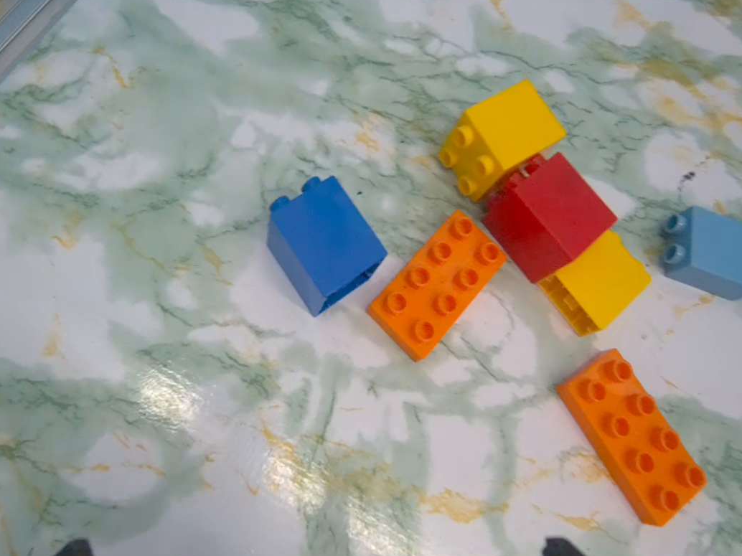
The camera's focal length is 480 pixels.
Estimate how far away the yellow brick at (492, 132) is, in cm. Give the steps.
Real size ~ 3.2 cm
Edges: (473, 106), (517, 166)
Size in pixels = sqrt((517 - 473)**2 + (166 - 106)**2) = 74 px
Distance = focal length * real size / size in pixels = 480 * 3.2 / 74 = 20.8 cm
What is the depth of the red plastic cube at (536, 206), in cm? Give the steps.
Real size ~ 4.2 cm
Edges: (511, 178), (578, 254)
Size in pixels = sqrt((578 - 511)**2 + (254 - 178)**2) = 101 px
Distance = focal length * real size / size in pixels = 480 * 4.2 / 101 = 20.0 cm
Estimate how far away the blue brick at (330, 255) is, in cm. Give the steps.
Real size ~ 4.2 cm
Edges: (292, 199), (353, 289)
Size in pixels = sqrt((353 - 292)**2 + (289 - 199)**2) = 109 px
Distance = focal length * real size / size in pixels = 480 * 4.2 / 109 = 18.5 cm
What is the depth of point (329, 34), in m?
0.261
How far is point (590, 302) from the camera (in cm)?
21.8
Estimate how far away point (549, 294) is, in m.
0.231
